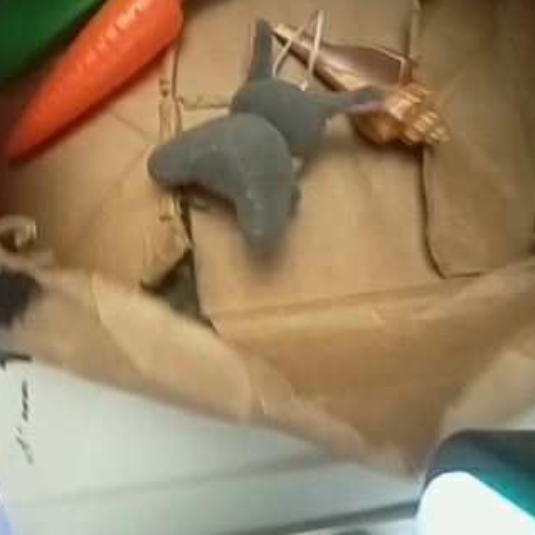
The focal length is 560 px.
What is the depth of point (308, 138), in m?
0.21
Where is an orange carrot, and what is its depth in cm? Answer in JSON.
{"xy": [135, 26], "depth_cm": 21.8}
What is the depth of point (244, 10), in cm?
24.3
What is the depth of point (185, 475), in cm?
24.3
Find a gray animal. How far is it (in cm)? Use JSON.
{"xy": [236, 153], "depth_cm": 19.6}
